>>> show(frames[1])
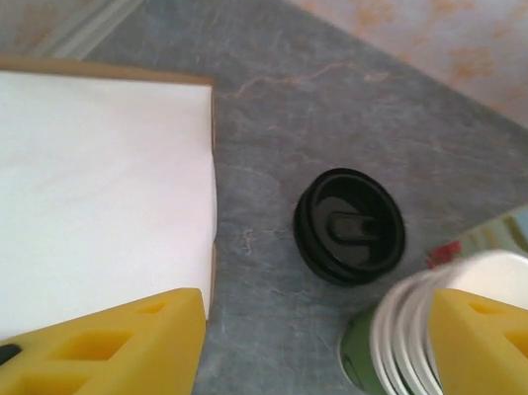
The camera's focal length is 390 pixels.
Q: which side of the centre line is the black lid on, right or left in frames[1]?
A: right
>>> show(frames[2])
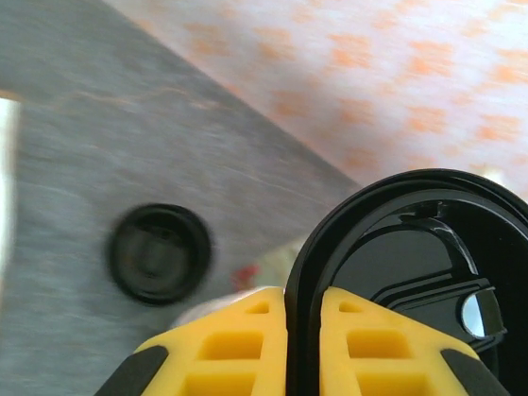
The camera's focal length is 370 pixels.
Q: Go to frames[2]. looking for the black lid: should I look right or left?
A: left
